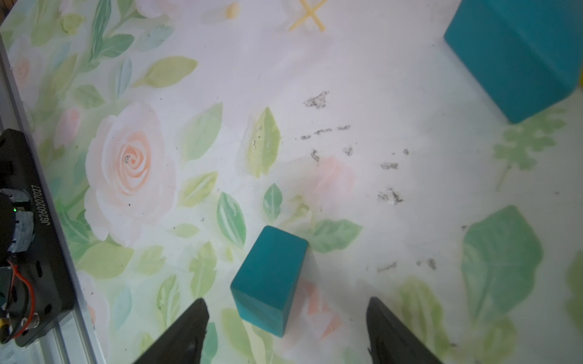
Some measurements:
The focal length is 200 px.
the teal block seen at (264,284) horizontal side vs hand	Left.
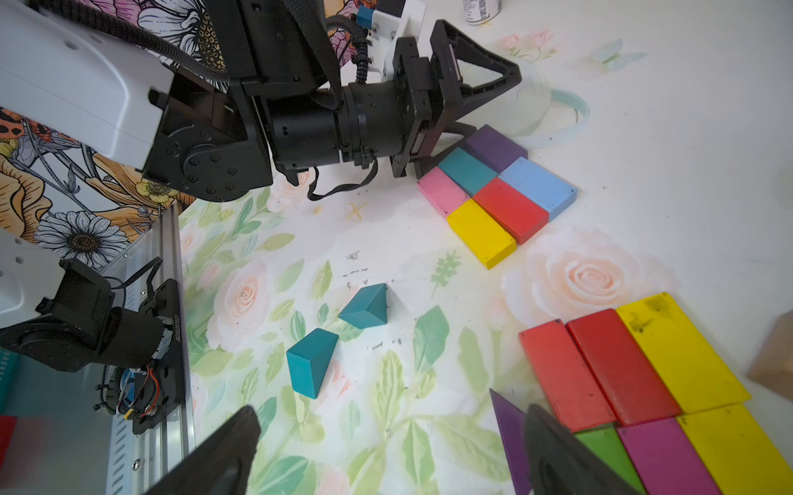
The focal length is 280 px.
the magenta slab seen at (667,463) horizontal side vs hand	Right.
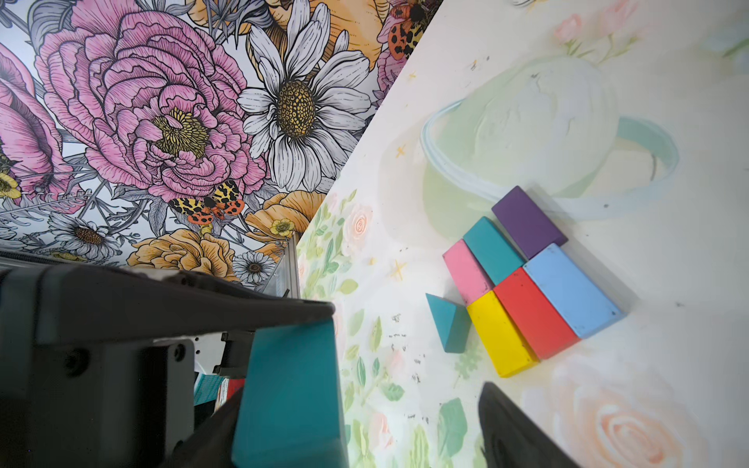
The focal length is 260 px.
the purple brick horizontal side vs hand	Right.
